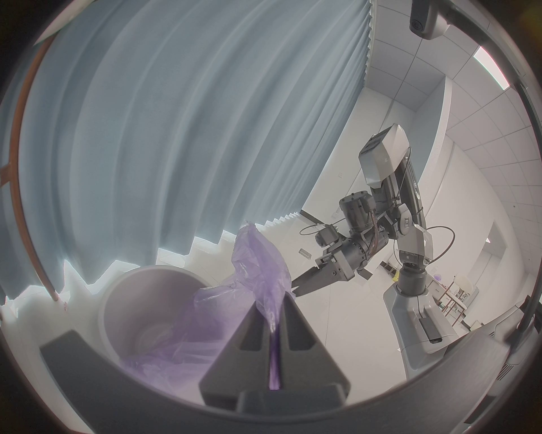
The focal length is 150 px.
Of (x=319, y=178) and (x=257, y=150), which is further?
(x=319, y=178)

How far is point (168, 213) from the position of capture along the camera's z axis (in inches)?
17.53

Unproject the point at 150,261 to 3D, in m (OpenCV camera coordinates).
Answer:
(-0.402, 0.145, 0.391)

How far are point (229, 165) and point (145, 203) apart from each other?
359 mm

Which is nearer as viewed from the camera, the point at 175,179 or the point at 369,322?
the point at 175,179

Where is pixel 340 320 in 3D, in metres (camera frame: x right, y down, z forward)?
(0.393, 0.581, 0.673)

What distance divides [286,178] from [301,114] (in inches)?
19.77

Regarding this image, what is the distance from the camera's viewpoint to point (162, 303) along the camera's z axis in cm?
28.7

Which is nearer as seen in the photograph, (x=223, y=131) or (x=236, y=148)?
(x=223, y=131)

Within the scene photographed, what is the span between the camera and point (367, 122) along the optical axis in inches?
72.36

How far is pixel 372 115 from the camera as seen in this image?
177.2 cm

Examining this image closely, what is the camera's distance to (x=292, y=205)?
1.869 metres

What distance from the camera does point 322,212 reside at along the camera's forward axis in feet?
8.250

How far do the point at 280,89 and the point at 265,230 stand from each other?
1041 millimetres

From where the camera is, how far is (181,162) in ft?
1.295

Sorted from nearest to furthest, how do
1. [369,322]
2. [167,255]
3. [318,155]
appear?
[167,255] → [369,322] → [318,155]

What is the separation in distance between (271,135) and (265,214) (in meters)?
0.671

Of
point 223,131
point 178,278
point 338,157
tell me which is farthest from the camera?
point 338,157

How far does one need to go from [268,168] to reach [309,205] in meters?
1.911

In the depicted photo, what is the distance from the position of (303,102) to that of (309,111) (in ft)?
0.435

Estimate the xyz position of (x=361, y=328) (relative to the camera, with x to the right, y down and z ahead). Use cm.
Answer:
(55.1, 66.8, 66.6)

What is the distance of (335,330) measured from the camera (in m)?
0.596

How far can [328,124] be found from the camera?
123.7 centimetres
